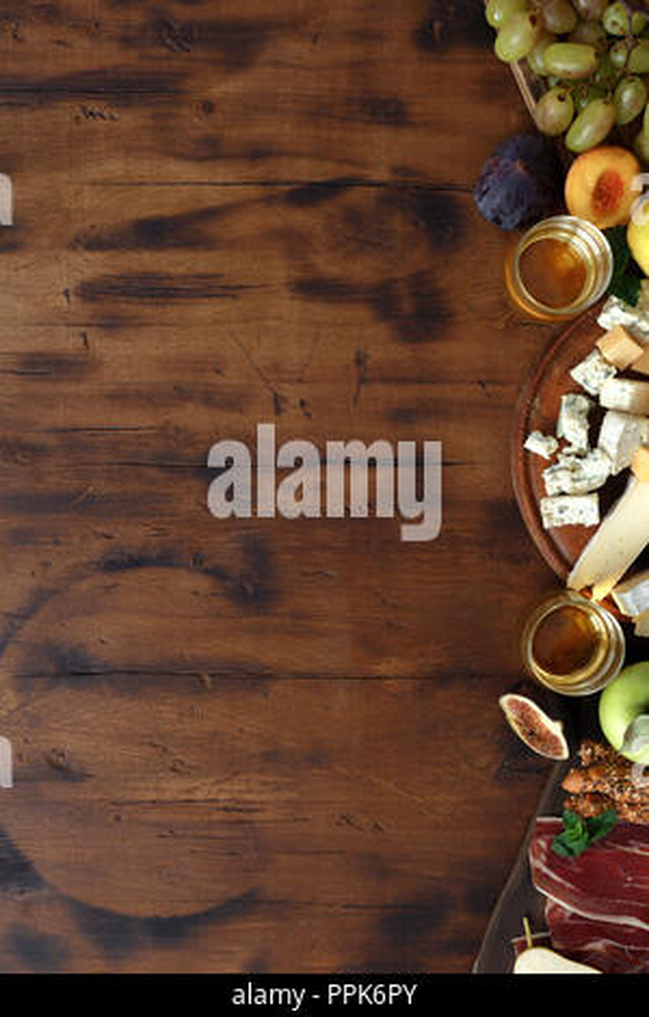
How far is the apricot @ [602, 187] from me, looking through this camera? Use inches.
31.2 inches
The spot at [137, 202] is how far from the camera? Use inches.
33.3 inches
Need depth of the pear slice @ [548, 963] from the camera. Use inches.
32.8 inches
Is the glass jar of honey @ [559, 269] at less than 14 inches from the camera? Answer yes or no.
no
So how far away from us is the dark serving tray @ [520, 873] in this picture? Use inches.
33.7 inches
